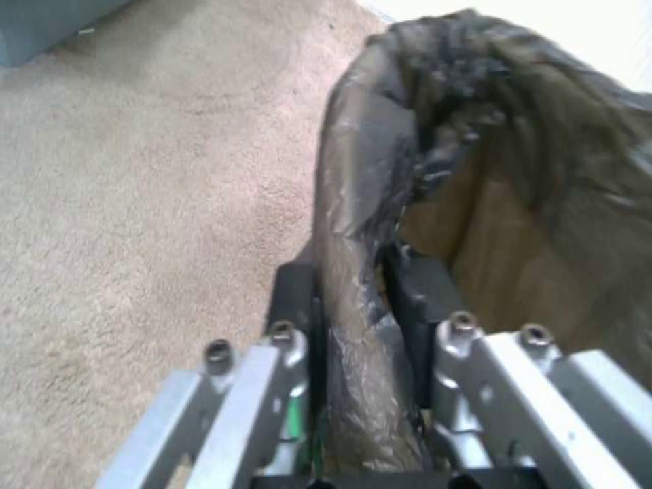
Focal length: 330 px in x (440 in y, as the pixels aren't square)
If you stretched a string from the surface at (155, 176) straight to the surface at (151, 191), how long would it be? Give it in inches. 0.6
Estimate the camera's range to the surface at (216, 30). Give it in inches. 17.9
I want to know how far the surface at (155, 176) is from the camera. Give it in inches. 12.5
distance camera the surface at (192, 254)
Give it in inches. 11.6
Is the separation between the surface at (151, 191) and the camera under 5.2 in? No.
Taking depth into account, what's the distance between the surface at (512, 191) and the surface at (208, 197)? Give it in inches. 10.4
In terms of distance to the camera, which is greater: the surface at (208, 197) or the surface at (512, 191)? surface at (208, 197)
